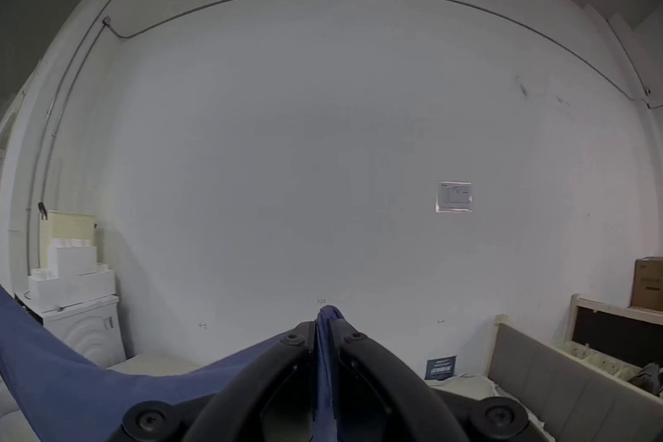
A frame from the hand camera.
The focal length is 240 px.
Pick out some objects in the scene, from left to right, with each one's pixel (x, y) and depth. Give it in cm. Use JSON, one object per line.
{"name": "dark blue sign", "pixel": [443, 368], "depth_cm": 102.0}
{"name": "white paper notice", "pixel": [452, 197], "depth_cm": 110.5}

